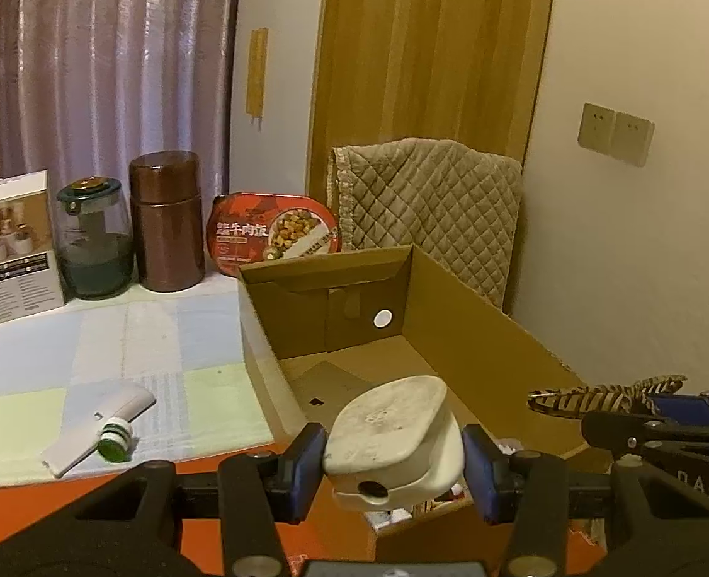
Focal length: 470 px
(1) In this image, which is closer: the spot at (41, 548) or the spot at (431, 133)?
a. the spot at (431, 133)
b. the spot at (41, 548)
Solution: b
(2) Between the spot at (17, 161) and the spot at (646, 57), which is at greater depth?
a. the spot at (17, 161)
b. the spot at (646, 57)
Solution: a
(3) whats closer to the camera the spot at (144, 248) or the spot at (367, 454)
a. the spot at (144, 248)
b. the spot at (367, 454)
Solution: b
